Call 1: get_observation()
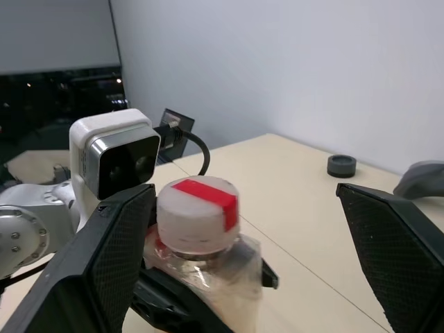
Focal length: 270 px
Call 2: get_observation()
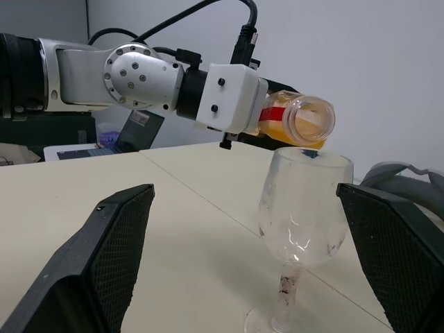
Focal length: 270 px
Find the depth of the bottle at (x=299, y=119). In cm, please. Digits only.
20.3
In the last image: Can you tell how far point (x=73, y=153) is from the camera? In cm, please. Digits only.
92.8
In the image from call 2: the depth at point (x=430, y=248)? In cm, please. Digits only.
6.0
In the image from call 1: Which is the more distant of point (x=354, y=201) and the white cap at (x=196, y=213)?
white cap at (x=196, y=213)
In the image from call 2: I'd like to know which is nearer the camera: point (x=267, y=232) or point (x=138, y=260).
point (x=138, y=260)
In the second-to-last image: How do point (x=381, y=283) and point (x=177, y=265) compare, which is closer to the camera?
point (x=381, y=283)
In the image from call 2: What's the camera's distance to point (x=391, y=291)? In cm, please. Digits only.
7.1
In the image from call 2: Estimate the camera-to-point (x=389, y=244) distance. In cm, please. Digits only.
7.3
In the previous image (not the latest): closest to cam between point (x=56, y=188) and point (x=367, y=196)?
point (x=367, y=196)
